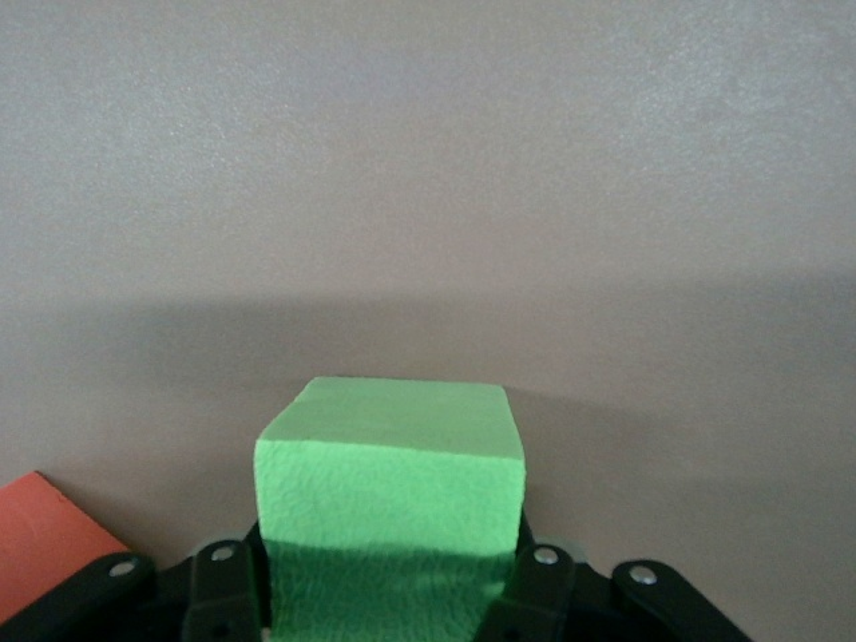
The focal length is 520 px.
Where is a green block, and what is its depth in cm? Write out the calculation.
Pixel: (391, 480)
Edge pixels: (258, 509), (520, 509)
Size in the image = 520 − 258 = 262 px
Physical size ≈ 5.8 cm
Distance from the camera = focal length × physical size / size in the image = 520 × 5.8 / 262 = 11.5 cm
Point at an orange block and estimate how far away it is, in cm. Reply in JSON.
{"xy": [48, 538], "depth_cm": 17.7}
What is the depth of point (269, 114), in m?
0.152
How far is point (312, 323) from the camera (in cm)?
16.4
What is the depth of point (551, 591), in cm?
10.0
